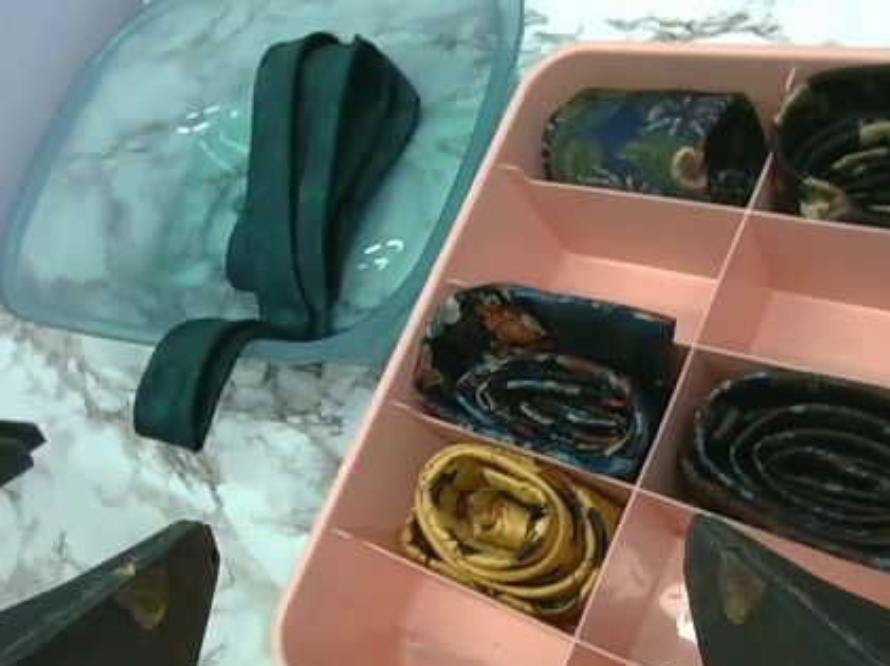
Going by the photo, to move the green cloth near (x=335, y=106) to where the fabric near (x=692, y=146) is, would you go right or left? right
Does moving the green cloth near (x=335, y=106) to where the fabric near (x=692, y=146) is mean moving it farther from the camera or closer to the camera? closer
